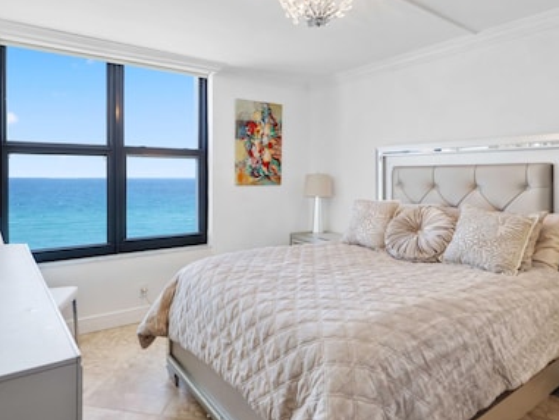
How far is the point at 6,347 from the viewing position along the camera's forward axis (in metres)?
0.89

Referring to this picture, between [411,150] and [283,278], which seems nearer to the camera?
[283,278]

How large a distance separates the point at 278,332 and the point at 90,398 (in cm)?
149

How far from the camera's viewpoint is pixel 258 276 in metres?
2.16

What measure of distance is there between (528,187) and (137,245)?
3157 millimetres

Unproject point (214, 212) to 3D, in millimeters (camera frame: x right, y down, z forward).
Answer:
(-669, 8, 3970)

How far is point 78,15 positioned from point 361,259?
2.56 metres

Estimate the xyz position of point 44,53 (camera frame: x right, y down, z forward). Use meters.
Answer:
(-1.98, -1.32, 3.08)

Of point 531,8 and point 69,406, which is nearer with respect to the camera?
point 69,406

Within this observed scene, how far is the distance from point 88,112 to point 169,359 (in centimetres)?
220

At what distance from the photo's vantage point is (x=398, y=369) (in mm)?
1435

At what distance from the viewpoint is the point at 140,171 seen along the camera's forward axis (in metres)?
3.62

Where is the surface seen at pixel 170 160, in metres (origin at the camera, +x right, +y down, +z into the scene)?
(-1.09, -0.50, 3.80)

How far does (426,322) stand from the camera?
1645 millimetres

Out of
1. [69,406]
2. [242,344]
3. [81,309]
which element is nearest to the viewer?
[69,406]

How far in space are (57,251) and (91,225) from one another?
37cm

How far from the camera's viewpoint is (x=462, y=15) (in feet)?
8.68

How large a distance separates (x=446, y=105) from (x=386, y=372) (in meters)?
2.60

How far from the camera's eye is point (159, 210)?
3820 millimetres

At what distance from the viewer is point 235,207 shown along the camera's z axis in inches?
162

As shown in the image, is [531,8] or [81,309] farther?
[81,309]

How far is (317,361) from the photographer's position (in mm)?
1424

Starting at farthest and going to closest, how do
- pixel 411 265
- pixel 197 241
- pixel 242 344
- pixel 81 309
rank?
1. pixel 197 241
2. pixel 81 309
3. pixel 411 265
4. pixel 242 344
